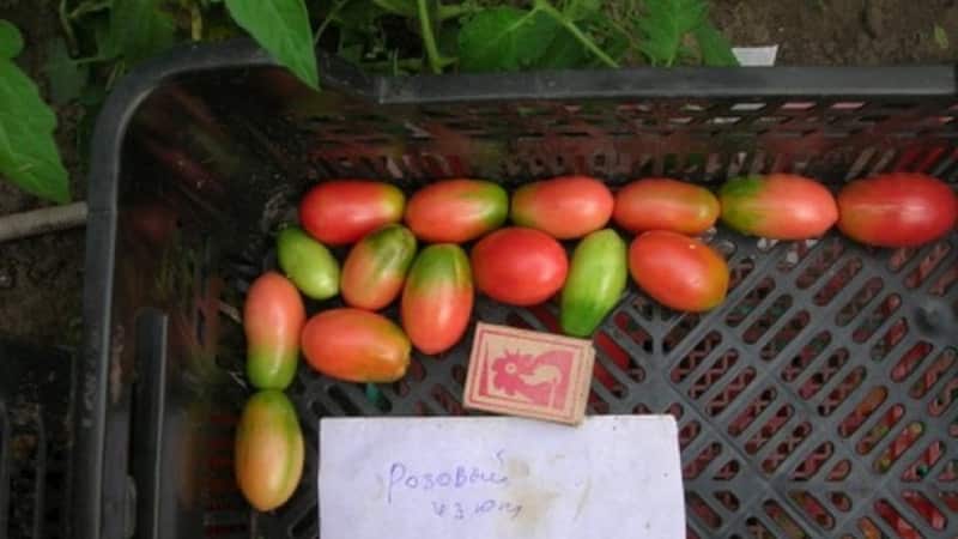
depth reading for the red tomato near 777,206 = 0.678 meters.
distance from camera to the small elongated tomato near 268,450 = 0.682 meters.
camera-to-surface at 708,197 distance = 0.685 meters.
depth order the surface at 149,182 vs the surface at 738,380 - farther = The surface at 738,380.
